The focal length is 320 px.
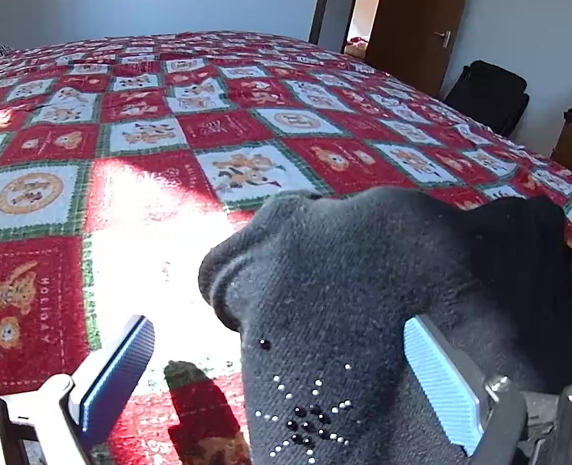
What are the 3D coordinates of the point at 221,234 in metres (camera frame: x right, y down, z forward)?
(-0.036, 0.001, 0.174)

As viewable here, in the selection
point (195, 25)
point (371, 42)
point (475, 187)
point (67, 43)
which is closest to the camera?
point (475, 187)

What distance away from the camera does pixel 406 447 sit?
8.0cm

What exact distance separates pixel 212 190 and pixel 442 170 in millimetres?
260

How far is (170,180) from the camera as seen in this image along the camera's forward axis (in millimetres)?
208

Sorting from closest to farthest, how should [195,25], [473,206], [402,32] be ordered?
[473,206]
[195,25]
[402,32]

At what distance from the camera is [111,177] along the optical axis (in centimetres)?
19.5

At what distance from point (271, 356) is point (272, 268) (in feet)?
0.106

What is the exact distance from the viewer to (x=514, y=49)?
1.501 meters

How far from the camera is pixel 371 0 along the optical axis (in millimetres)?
3552

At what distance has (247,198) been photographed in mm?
207

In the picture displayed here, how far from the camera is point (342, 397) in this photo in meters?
0.089

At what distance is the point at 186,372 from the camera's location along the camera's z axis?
0.356ft

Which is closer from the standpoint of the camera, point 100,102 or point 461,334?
point 461,334

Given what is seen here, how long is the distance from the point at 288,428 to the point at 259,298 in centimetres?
4.6

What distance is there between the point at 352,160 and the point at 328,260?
184 mm

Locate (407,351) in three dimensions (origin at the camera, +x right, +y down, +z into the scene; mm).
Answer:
(43, 42, 100)

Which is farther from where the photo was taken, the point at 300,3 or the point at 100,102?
the point at 300,3

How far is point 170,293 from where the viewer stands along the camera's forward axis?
0.439 feet

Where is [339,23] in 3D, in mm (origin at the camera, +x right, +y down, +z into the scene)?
(781, -2939, 3655)

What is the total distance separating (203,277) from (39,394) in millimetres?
81

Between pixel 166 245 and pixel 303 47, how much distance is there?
44.48 inches

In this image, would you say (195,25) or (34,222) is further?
(195,25)
